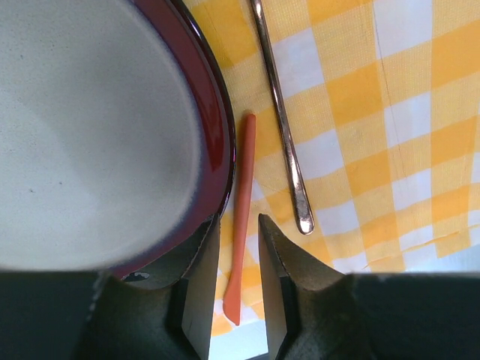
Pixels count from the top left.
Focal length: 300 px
Is 3.4 inches more than the distance from the fingertips to the shiny metal utensil handle? Yes or no?
Yes.
Follow the gripper's pointing line: does it get within 1 inch of the orange stick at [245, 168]? Yes or no?
Yes.
the depth at the orange stick?
The orange stick sits about 6 inches away.
